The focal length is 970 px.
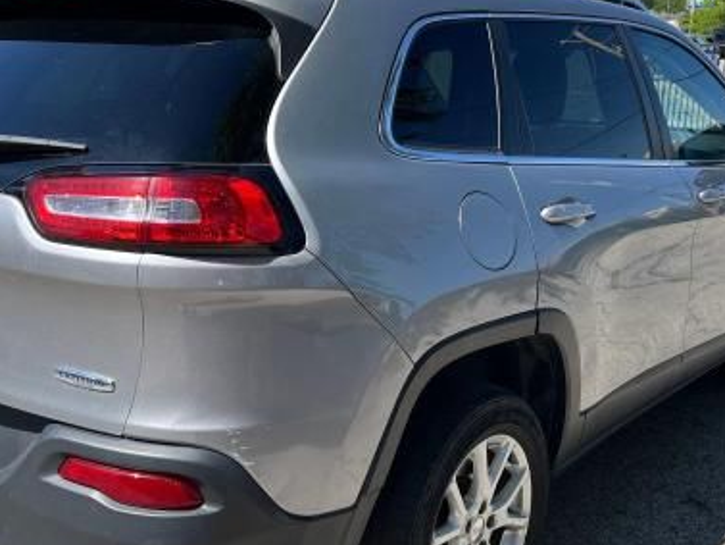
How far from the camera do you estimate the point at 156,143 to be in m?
2.00

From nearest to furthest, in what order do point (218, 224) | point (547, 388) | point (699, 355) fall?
point (218, 224) < point (547, 388) < point (699, 355)

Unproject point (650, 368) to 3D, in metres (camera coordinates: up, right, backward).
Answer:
(-0.34, 1.01, -3.42)

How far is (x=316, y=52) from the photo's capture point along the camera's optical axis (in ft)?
7.15

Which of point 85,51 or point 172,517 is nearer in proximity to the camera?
point 172,517

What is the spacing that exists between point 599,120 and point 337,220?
4.74 feet

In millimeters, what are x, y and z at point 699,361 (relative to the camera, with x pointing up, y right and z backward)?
(-350, 1328, -3858)

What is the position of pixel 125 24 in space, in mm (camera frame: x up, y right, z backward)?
(589, -562, -2289)

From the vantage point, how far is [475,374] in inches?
103

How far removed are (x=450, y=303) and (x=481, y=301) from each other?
135 mm

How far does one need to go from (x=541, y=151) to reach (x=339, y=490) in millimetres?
1230

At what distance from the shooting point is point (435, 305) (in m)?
2.25

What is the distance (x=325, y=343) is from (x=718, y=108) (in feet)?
9.04

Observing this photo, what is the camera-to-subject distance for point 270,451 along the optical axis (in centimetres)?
196

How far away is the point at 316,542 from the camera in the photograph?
2.10 meters

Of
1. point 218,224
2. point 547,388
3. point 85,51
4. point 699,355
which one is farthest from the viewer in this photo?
point 699,355

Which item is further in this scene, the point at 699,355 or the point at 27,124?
the point at 699,355

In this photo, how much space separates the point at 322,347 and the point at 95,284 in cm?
48

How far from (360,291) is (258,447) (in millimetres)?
395

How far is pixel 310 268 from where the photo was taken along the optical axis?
198 centimetres

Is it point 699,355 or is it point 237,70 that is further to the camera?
point 699,355

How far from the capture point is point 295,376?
77.6 inches

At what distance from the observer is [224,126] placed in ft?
6.61
